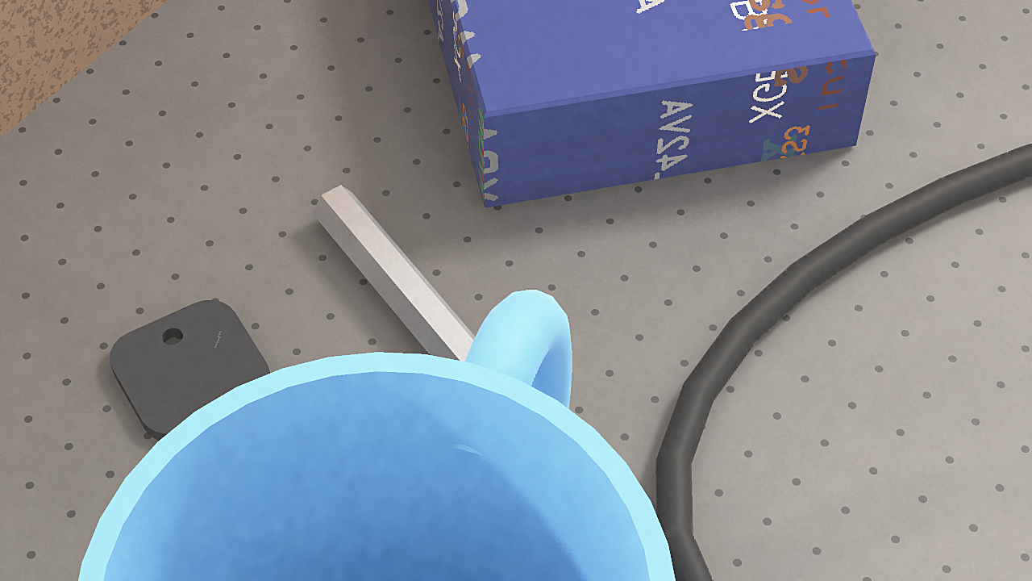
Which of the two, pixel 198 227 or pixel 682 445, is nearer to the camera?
pixel 682 445

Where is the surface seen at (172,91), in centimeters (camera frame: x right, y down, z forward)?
(-7.3, -4.2, 41.4)

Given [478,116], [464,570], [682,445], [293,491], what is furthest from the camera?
[478,116]

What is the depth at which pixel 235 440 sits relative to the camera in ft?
0.824

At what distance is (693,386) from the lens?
1.187 feet

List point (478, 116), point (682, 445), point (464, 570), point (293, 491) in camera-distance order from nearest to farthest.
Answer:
point (293, 491)
point (464, 570)
point (682, 445)
point (478, 116)

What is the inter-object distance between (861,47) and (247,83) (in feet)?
0.423

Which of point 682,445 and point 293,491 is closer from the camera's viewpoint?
point 293,491

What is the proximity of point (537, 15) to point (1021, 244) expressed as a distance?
0.350 ft

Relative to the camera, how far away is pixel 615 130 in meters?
0.384

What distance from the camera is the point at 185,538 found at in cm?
25.6

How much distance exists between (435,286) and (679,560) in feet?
0.256

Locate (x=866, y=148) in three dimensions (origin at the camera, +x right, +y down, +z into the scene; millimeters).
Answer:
(73, -30, 406)

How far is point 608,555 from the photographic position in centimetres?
25.4

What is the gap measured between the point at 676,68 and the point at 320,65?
83mm

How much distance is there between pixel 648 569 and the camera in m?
0.233

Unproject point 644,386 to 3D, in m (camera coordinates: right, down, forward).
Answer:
(0.024, 0.018, 0.370)

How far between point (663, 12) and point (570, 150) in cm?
3.3

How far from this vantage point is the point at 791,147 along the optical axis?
0.401 meters

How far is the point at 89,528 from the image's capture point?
351 mm

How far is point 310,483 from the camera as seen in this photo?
268mm

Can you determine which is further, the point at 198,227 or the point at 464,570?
the point at 198,227

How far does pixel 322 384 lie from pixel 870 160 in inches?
7.32
